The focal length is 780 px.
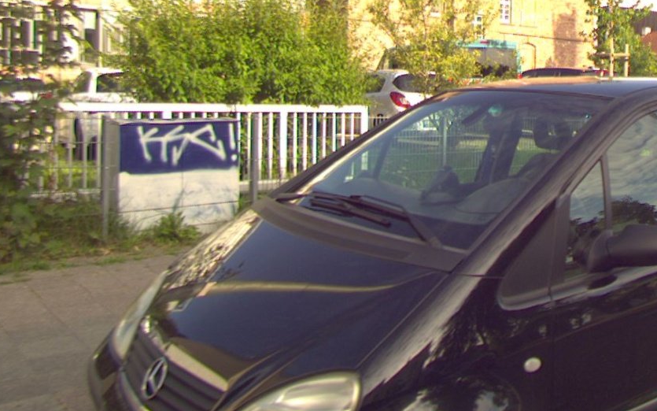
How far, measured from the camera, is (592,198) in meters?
4.15

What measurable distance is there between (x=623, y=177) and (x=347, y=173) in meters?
1.70

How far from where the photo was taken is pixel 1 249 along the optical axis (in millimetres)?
6659

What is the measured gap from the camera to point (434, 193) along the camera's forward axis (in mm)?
3831

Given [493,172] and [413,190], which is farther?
[413,190]

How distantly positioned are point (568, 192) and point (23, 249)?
4.50 metres

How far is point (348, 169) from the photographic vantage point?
345 centimetres

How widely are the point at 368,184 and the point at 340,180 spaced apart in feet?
0.42

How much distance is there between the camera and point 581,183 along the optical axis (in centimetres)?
443

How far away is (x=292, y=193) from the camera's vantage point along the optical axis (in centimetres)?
341

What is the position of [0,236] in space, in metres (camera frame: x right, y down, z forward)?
(-2.45, 0.19, 6.70)

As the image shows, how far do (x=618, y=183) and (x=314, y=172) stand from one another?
5.89 feet

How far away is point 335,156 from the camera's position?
344cm

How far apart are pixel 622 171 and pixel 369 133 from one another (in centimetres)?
159

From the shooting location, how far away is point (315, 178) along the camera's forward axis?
3.46 metres

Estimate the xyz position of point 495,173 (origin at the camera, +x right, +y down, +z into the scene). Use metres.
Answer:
(0.69, -0.12, 3.19)

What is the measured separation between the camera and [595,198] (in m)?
4.19

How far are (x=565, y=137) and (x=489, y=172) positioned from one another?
21.9 inches

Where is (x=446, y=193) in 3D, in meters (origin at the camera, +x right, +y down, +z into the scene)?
(0.59, -0.05, 3.85)
